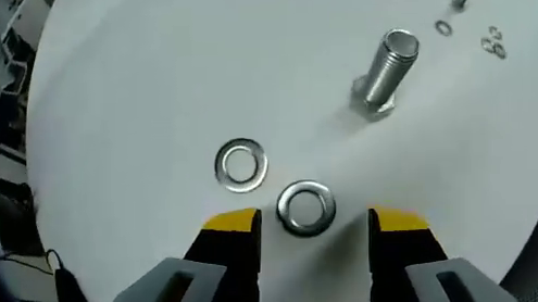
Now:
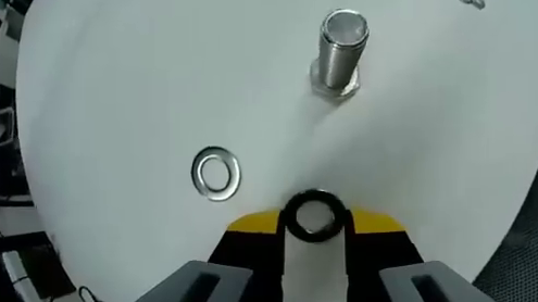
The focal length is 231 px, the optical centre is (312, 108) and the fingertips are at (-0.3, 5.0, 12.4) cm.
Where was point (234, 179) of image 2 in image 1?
[259, 173]
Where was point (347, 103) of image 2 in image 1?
[380, 121]
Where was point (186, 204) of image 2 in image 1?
[200, 190]
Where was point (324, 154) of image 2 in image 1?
[353, 164]
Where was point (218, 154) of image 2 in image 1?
[248, 147]
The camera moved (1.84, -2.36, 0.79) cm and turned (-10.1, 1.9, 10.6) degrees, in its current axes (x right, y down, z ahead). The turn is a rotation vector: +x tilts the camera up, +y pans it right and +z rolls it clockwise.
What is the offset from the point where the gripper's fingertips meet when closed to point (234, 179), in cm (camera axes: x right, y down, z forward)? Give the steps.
Match in image 1: (259, 173)
Lens distortion: small
With the camera's turn undone = (259, 173) rotated by (10.1, -1.9, -10.6) degrees = (262, 140)
Parallax in y = 140 - 179 = -39 px
Pixels from centre = 140 - 108 = 32 px
Depth = (focal length * move down - pixels from centre * move ahead) / parallax = (231 * (-2.36) - 32 * 0.79) / (-39) = (-545.16 - 25.28) / (-39) = -570.44 / (-39) = 14.6 cm
Right of the camera ~ -5.4 cm
Down from the camera ~ 4.9 cm
Offset = (right, down, depth) - fingertips = (-5.4, 4.9, 14.6) - (-0.3, 5.0, 12.4) = (-5.1, -0.1, 2.2) cm
Between the fingers? no
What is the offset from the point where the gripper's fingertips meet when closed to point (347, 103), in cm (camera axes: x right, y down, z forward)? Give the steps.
Match in image 1: (380, 121)
Lens distortion: small
With the camera's turn undone = (380, 121) rotated by (10.1, -1.9, -10.6) degrees = (370, 68)
Parallax in y = 68 - 103 = -35 px
Pixels from centre = 68 - 108 = -40 px
Depth = (focal length * move down - pixels from centre * move ahead) / parallax = (231 * (-2.36) - (-40) * 0.79) / (-35) = (-545.16 - (-31.6)) / (-35) = -513.56 / (-35) = 14.7 cm
Right of the camera = (x - centre x) * depth / focal length = (347 - 312) * 14.7 / 231 = 2.2 cm
Down from the camera = (y - centre y) * depth / focal length = (103 - 108) * 14.7 / 231 = -0.3 cm
Offset = (right, down, depth) - fingertips = (2.2, -0.3, 14.7) - (-0.3, 5.0, 12.4) = (2.5, -5.3, 2.3) cm
Between the fingers? no
